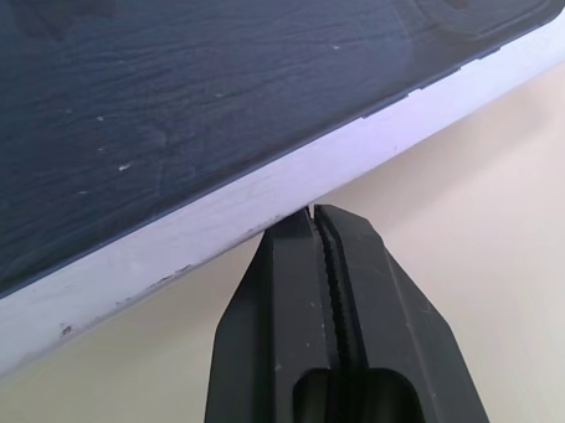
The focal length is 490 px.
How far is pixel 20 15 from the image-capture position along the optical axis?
3.10 inches

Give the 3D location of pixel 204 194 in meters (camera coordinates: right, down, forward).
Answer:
(-0.013, -0.003, 0.081)

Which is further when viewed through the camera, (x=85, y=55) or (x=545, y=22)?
(x=545, y=22)

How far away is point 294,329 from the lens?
6.5cm

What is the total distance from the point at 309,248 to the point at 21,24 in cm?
6.1

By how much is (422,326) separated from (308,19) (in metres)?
0.061

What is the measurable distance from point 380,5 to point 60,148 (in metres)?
0.069

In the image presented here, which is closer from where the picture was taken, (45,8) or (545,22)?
(45,8)

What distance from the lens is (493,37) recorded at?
0.350ft

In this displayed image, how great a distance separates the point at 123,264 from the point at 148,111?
0.085ft

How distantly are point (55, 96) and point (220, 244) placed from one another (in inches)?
1.43

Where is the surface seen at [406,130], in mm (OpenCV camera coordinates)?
(24, -16, 94)

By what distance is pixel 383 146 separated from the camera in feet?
0.302

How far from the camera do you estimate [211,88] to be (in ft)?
0.281

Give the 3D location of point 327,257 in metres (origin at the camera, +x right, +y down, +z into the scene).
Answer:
(0.008, 0.008, 0.084)

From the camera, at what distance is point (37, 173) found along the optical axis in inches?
2.96

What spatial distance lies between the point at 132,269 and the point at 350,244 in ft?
0.116

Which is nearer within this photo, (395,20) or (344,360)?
(344,360)

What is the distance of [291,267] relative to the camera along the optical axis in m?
0.076

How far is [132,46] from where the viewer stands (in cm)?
8.3

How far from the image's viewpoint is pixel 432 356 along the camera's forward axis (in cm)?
6.6
